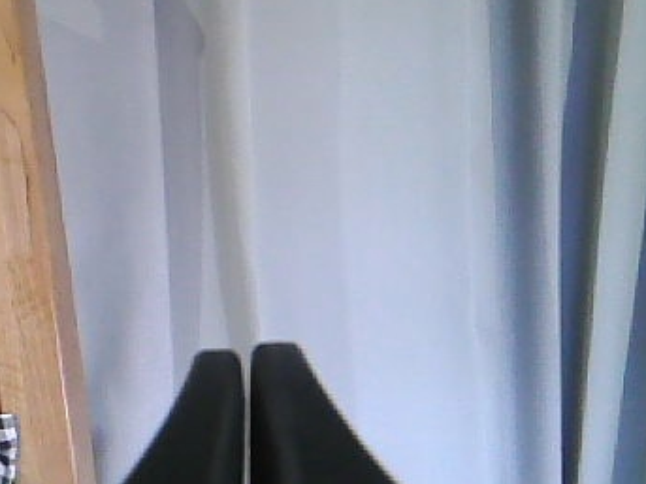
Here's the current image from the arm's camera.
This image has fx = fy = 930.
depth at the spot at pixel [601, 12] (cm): 92.8
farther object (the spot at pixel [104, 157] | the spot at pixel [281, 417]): spot at pixel [104, 157]
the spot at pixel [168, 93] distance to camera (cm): 86.6
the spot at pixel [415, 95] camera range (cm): 84.5
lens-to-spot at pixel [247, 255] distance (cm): 82.4
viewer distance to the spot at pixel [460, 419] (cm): 92.9
